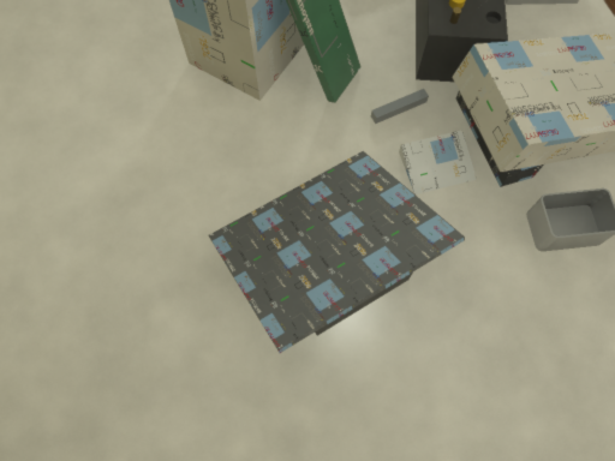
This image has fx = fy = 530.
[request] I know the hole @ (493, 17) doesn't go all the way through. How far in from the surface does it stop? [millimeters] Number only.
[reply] 7
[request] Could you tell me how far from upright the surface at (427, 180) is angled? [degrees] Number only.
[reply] 74
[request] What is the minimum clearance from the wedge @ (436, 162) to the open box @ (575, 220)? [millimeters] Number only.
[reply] 57
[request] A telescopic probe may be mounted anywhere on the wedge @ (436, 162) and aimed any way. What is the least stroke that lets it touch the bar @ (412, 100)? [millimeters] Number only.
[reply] 39
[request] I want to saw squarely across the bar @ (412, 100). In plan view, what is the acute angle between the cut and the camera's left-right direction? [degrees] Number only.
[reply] 65
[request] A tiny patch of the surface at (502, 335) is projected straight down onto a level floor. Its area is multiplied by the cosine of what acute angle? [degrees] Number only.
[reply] 0
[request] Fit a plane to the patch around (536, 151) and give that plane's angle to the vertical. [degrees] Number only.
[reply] 0
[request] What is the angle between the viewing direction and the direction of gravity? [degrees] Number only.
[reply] 22
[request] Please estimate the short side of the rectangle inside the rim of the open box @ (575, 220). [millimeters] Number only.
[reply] 40
